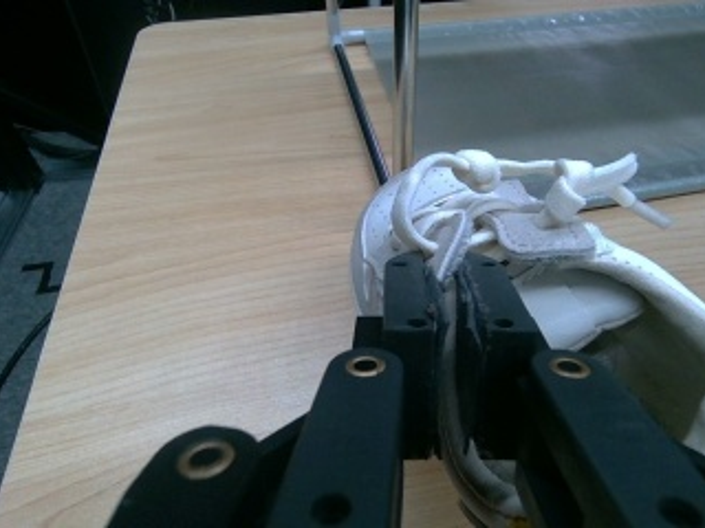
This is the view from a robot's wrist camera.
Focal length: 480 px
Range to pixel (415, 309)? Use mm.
85 mm.
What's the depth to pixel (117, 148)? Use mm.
340 mm.
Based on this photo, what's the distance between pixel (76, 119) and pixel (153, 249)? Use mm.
1112 mm.
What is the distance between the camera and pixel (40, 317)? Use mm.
951 mm.
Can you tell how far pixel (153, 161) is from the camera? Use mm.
326 mm.
